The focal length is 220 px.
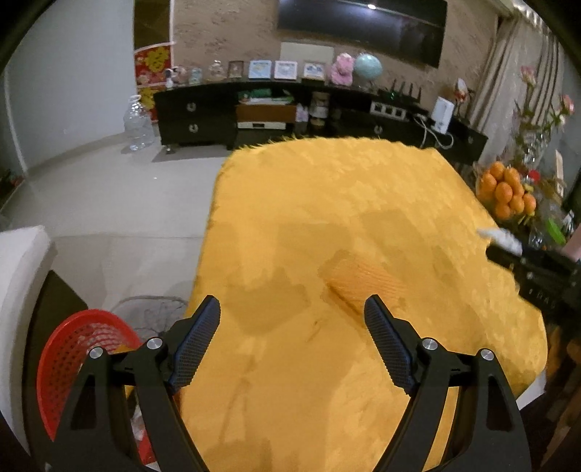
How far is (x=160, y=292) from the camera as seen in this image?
630 mm

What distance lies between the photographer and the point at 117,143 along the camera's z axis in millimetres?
1438

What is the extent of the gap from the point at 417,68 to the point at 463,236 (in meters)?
1.747

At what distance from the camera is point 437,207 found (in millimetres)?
384

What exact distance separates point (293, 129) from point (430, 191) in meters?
1.127

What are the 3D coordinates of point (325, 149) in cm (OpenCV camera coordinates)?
(7.8, -21.5, 48.9)

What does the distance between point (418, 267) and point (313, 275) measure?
15.3 centimetres

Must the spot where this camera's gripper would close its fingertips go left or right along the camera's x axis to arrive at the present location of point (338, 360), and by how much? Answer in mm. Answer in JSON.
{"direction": "right", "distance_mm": 45}

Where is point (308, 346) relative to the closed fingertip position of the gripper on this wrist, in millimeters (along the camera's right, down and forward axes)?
(17, 67, 70)

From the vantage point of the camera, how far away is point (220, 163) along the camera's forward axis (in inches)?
46.05

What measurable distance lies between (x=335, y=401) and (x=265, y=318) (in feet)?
0.354

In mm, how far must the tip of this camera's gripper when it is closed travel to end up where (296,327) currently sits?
97

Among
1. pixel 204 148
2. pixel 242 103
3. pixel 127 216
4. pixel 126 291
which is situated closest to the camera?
pixel 126 291

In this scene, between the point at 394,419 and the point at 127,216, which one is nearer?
the point at 394,419

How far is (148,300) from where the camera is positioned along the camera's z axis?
0.378m

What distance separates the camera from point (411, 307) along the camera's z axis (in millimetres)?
235

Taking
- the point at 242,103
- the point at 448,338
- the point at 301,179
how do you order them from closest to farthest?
1. the point at 448,338
2. the point at 301,179
3. the point at 242,103

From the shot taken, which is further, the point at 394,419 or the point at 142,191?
the point at 142,191

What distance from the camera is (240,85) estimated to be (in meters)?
1.008

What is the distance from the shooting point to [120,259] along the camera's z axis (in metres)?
0.691

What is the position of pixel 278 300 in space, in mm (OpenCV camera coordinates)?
(-14, 62, 232)

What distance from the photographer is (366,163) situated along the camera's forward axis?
18.17 inches

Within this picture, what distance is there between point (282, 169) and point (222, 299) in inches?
10.78

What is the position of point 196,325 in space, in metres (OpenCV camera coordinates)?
(-0.040, 0.035, 0.084)

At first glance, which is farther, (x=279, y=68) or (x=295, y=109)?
(x=295, y=109)

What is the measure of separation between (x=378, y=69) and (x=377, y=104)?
0.866ft

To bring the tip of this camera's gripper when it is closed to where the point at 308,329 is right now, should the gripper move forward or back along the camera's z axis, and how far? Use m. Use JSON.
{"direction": "forward", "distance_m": 0.082}
